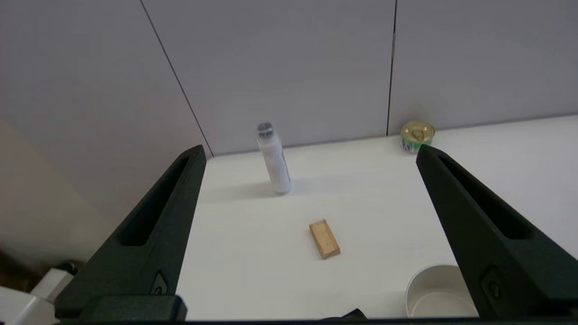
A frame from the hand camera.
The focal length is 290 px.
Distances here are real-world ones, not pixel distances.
How far would I have to move to get from the spot at <316, 164> to the spot at <234, 217> in a straight line?
=> 199 mm
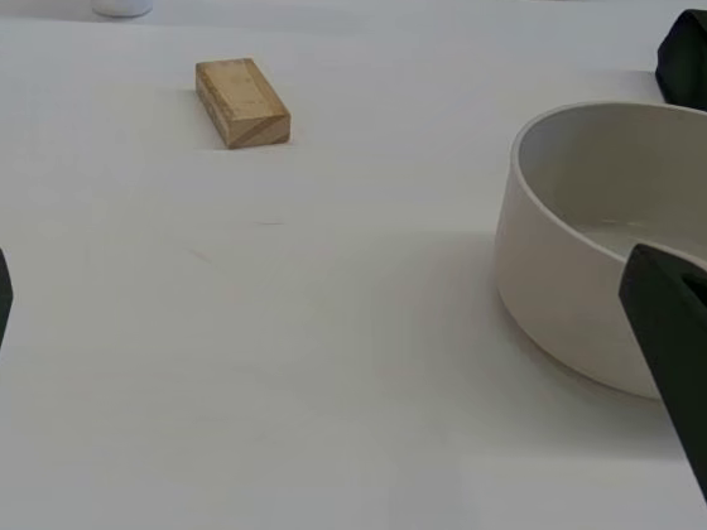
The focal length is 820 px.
How far would I have to move to get from the spot at <519, 90> to the spot at <3, 184> in a straight line?
=> 271 mm
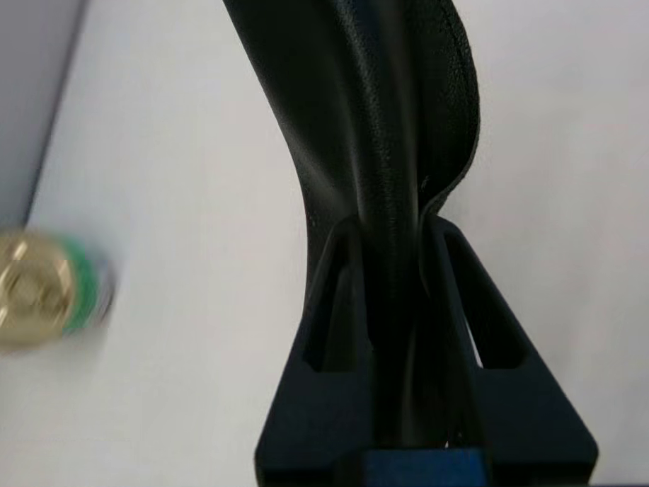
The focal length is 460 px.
How far would I have to move to get from the spot at <635, 196> to the spot at <646, 364> in a straight line?
=> 87 mm
